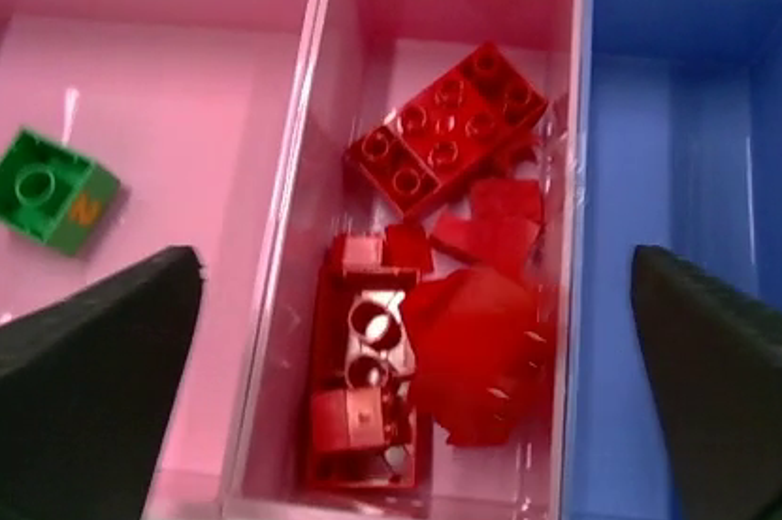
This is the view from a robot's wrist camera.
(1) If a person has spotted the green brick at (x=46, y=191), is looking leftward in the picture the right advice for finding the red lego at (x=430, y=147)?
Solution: no
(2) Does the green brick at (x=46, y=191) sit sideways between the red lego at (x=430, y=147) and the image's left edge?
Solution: yes
